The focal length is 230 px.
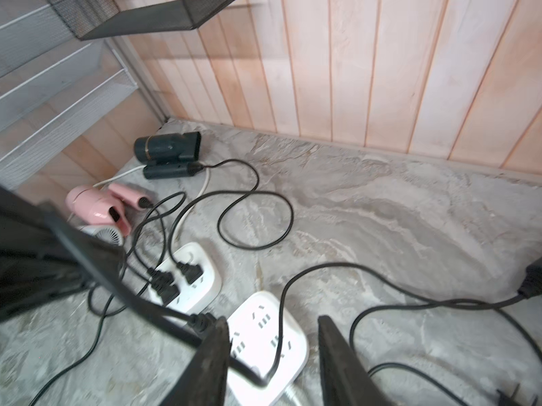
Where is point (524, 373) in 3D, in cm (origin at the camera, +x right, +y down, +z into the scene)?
(25.3, 15.8, 22.4)

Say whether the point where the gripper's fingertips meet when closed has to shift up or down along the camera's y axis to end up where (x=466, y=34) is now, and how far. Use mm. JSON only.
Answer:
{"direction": "up", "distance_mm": 243}

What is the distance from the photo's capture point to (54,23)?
438 mm

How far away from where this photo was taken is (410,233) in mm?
328

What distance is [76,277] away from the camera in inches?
4.89

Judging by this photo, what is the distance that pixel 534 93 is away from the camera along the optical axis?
277 millimetres

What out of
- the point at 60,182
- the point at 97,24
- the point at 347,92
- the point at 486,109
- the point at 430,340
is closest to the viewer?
the point at 430,340

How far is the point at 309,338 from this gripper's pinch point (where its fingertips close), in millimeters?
230

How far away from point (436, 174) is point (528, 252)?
0.145 m

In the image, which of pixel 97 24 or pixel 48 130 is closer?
pixel 97 24

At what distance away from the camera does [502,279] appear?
0.269 meters

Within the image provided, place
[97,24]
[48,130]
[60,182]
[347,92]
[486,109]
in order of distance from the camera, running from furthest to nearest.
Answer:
[60,182], [48,130], [97,24], [347,92], [486,109]

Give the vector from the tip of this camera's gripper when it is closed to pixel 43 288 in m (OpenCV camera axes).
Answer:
(-0.116, -0.010, 0.020)

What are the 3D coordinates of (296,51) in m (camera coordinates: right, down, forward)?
(0.045, -0.249, 0.396)

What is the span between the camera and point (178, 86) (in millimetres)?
631

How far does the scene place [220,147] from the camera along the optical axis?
1.866 feet

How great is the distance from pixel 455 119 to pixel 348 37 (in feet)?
0.664

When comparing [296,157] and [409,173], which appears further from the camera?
[296,157]

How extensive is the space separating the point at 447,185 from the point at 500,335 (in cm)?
19.7

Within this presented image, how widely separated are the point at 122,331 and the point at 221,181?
29.6 cm

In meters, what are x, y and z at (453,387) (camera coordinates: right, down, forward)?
(0.188, 0.177, 0.233)

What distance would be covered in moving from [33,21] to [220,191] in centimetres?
43.6

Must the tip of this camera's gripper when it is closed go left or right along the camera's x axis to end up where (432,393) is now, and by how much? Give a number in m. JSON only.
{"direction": "right", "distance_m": 0.166}

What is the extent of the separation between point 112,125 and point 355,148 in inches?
25.20

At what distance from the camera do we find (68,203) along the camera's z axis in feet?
1.643

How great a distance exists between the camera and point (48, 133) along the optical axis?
0.476 metres

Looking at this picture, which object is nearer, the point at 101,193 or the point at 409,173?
the point at 409,173
